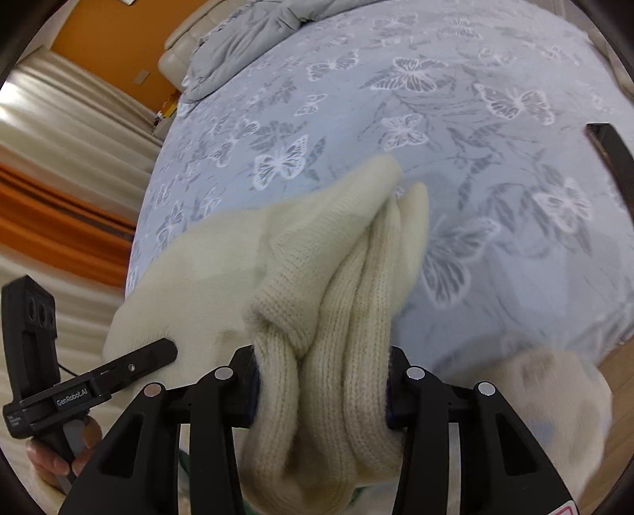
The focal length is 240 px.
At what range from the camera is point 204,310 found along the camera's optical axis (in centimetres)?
17.3

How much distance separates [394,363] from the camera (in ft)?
0.29

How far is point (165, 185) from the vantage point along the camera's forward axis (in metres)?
0.66

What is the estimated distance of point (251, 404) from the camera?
7.3 cm

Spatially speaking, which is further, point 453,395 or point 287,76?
point 287,76

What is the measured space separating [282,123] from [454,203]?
1.153ft

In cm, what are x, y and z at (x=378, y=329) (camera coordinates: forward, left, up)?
(9.2, -2.3, -2.4)

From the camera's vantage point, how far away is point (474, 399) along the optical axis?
0.06 m

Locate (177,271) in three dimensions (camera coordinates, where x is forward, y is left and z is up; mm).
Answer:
(188, 122, -4)

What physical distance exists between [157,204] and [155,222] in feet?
0.26

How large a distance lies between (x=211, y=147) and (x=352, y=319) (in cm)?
63.3

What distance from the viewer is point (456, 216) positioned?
8.06 inches

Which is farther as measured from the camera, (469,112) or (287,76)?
(287,76)

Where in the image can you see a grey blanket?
[245, 43]

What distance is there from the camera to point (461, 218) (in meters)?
0.20

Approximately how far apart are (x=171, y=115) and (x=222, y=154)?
1.65 meters

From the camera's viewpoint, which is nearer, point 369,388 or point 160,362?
point 369,388

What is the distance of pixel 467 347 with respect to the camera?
17.0cm
